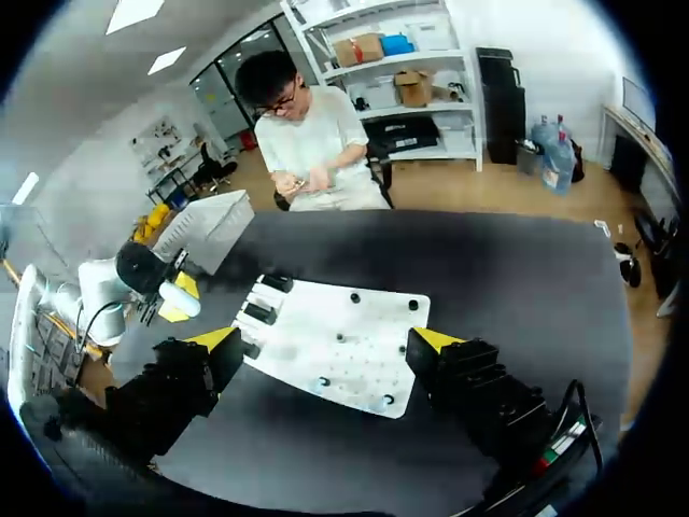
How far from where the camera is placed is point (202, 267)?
1.507 feet

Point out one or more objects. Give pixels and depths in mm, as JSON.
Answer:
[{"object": "board", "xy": [371, 347], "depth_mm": 258}]

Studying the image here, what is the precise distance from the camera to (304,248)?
0.434m

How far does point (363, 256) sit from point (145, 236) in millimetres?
3250

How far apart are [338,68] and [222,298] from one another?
1.838 m

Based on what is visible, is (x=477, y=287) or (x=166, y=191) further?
(x=166, y=191)

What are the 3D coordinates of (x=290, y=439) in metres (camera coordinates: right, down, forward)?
(-0.052, 0.233, 0.206)

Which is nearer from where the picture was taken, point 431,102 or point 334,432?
point 334,432

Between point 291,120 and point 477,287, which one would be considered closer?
point 477,287

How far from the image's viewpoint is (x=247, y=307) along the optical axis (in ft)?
1.110

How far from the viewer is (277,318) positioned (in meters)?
0.336

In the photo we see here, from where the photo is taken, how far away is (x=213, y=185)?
131.92 inches

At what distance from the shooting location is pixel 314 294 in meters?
0.343

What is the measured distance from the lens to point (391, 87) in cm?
132.3

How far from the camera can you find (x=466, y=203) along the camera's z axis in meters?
1.338

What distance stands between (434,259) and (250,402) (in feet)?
1.117

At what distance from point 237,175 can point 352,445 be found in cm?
386.9

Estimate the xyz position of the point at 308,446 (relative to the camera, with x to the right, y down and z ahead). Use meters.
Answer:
(-0.028, 0.232, 0.196)
